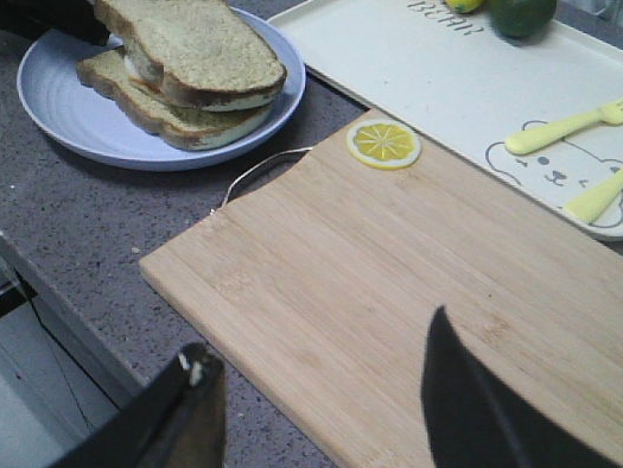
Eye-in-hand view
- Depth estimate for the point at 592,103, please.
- 54.4 centimetres
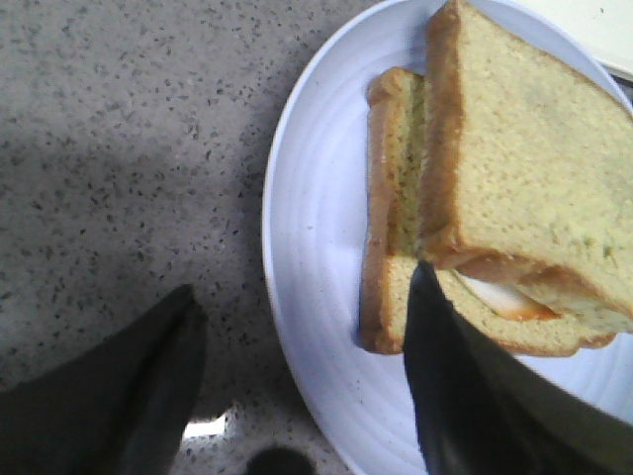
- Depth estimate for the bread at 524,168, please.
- 17.0 centimetres
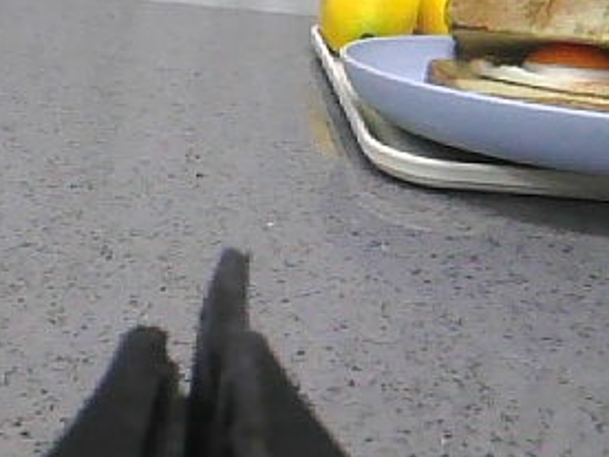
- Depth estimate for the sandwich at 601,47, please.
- 50.4 centimetres
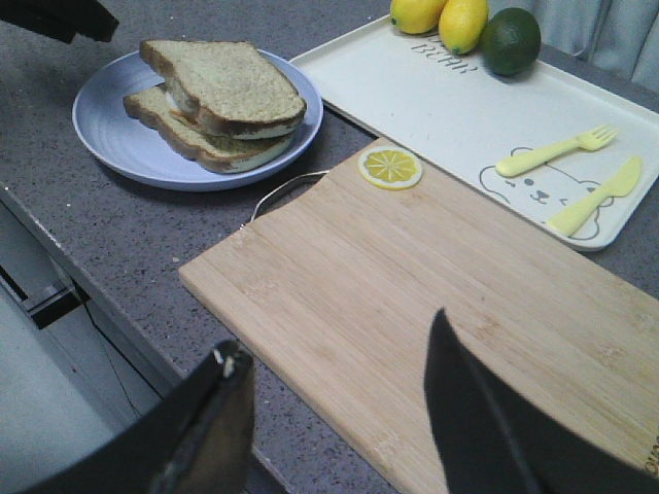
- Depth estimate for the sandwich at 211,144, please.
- 44.8 centimetres
